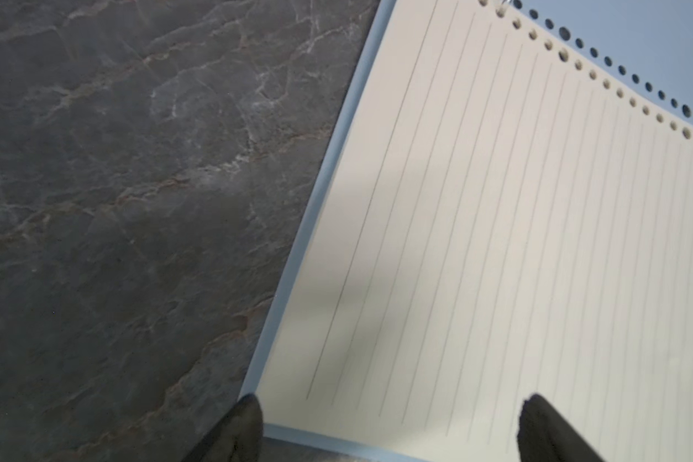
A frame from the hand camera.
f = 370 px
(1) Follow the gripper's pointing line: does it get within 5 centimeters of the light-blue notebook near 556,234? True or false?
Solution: false
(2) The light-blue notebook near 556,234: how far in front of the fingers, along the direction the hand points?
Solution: 8.0 centimeters
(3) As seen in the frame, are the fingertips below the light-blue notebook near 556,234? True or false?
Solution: true
